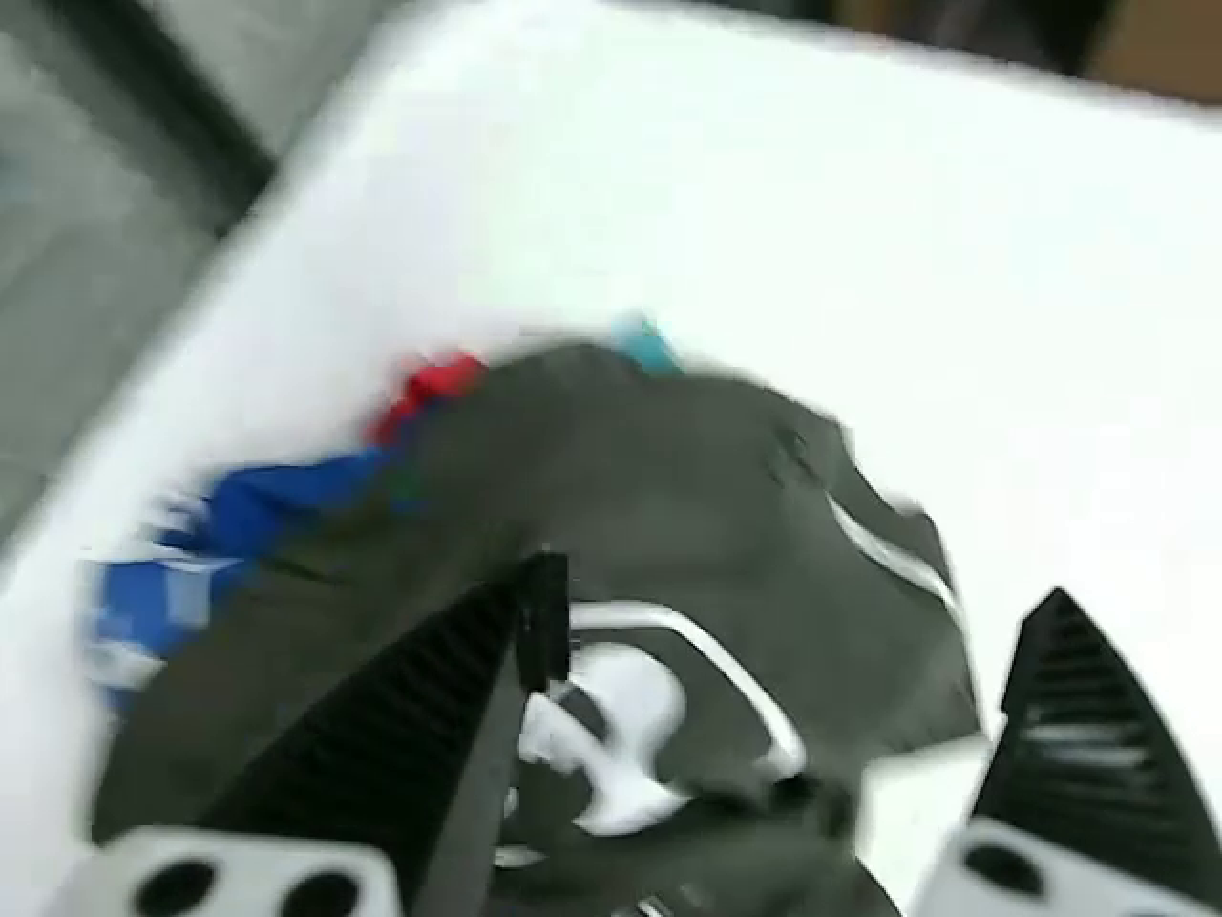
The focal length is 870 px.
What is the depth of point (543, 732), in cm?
24.0
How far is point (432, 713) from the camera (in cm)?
9.7
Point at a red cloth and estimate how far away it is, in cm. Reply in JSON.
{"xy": [440, 381], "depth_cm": 34.4}
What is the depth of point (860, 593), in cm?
26.2
